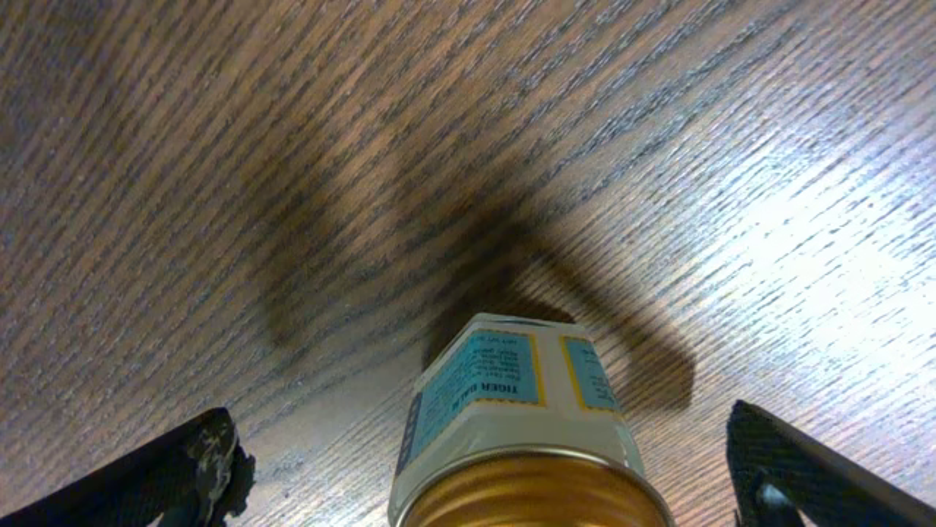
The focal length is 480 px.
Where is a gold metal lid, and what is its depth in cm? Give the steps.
Location: (528, 488)
Edge pixels: (426, 488), (653, 488)
Size in the image = 653 - 426 = 227 px
Actual size ≈ 2.9 cm
Depth = focal length · actual size / size in the image = 480 · 2.9 / 227 = 6.1 cm
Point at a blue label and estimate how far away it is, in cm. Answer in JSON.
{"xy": [590, 379], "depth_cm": 7.9}
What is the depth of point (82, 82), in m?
0.086
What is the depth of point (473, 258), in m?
0.096
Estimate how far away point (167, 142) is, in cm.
8.9
